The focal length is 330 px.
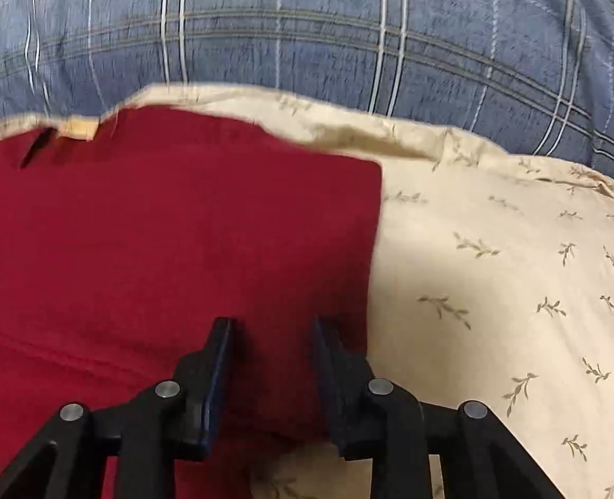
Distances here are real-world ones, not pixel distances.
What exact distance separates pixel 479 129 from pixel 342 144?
0.118m

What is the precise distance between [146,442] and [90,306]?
0.255 feet

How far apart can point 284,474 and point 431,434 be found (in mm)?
57

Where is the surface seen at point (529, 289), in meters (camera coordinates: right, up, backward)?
(0.118, -0.021, -0.141)

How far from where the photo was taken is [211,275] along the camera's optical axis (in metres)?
0.123

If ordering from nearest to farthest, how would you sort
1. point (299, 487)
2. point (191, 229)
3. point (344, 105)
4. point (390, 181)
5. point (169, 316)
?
point (299, 487) → point (169, 316) → point (191, 229) → point (390, 181) → point (344, 105)

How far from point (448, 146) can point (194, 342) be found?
0.695ft

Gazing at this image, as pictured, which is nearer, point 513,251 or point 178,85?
point 513,251

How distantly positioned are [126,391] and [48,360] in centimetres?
3.9

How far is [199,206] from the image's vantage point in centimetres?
14.1

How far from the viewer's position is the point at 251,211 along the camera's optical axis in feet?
0.467

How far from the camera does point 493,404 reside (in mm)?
108

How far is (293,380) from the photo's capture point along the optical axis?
107mm

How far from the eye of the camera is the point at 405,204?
0.177m

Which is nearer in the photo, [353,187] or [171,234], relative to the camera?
[171,234]

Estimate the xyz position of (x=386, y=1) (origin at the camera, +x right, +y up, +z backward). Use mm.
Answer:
(59, 165, -167)

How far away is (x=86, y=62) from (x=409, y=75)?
25.5 centimetres

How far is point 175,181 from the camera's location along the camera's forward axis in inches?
5.86

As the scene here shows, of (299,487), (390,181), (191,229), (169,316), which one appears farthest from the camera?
(390,181)

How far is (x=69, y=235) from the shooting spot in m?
0.125

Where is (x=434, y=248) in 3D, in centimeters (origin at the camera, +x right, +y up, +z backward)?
(6.5, 0.0, -15.6)

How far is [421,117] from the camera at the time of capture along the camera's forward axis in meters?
0.221

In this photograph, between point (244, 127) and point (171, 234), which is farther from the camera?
point (244, 127)
